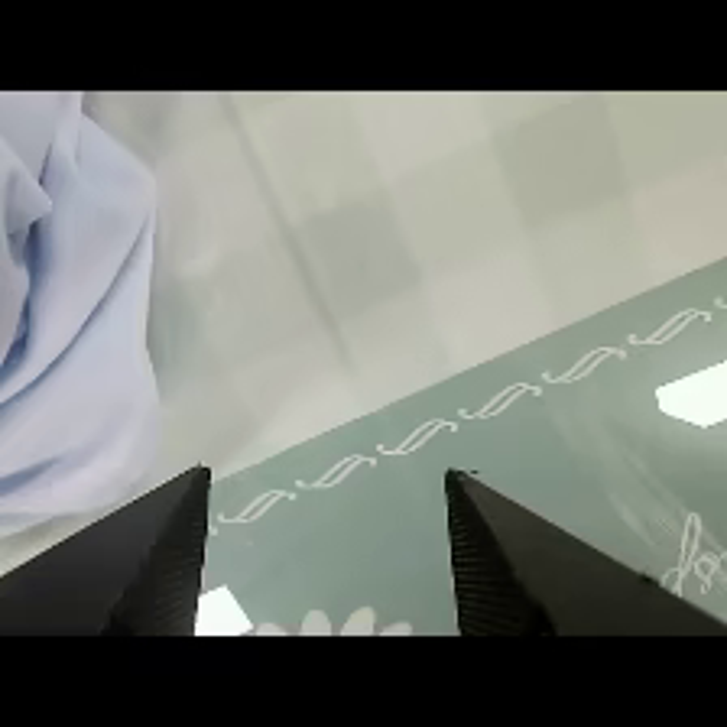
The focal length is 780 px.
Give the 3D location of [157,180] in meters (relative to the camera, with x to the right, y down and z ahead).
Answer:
(-0.061, -0.066, 0.263)

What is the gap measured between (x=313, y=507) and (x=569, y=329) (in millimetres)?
124

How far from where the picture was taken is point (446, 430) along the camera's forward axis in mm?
311

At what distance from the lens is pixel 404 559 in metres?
0.333

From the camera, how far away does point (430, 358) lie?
29.9 cm

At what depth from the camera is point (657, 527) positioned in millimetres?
341

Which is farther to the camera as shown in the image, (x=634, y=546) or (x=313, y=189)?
(x=634, y=546)

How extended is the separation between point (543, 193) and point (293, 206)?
0.293 ft

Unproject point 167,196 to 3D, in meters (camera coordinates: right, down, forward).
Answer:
(-0.058, -0.061, 0.265)

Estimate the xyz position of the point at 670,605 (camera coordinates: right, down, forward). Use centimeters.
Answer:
(3.2, 2.2, 7.5)

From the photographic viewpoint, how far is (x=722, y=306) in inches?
11.93

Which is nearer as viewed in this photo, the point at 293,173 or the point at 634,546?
the point at 293,173

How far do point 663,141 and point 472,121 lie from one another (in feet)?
0.229

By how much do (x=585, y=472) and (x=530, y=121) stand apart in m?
0.145

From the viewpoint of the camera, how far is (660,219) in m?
0.286

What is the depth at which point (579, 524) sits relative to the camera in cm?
33.6

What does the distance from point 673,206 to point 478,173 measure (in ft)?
0.245

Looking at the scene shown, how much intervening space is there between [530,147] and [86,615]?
0.241 m

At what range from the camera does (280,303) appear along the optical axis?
284mm

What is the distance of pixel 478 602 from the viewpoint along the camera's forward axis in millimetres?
99
